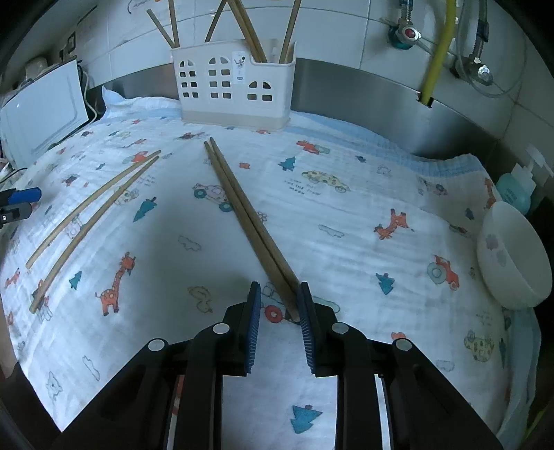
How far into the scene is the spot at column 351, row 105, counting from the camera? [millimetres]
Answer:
Seen from the camera, the spot at column 351, row 105 lies at a depth of 297 millimetres.
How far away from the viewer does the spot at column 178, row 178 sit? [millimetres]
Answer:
Along the camera's viewing axis, the spot at column 178, row 178 is 203 millimetres out.
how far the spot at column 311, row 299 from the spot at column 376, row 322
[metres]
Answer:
Between the spot at column 311, row 299 and the spot at column 376, row 322, the distance is 0.057 metres.
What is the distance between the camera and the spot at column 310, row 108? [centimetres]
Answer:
Measured from the camera, the spot at column 310, row 108 is 32.7 centimetres away.
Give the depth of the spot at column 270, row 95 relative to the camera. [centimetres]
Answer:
The z-distance from the camera to the spot at column 270, row 95 is 24.9 centimetres.
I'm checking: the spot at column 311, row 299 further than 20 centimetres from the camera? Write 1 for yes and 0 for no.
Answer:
0
